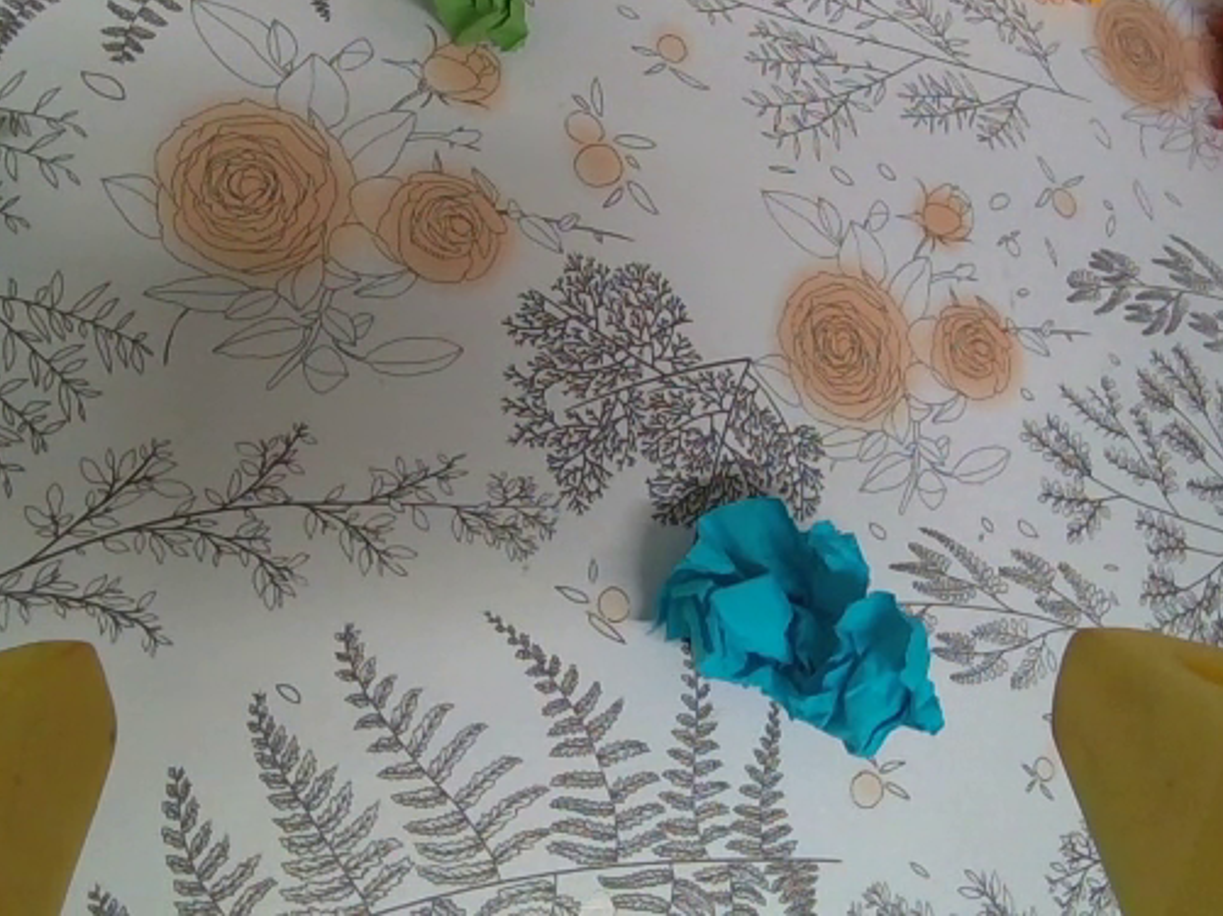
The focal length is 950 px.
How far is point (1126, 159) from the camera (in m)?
0.299
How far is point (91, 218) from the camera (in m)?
0.187
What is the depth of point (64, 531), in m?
0.171
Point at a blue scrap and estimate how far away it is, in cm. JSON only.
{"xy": [799, 624], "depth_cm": 20.8}
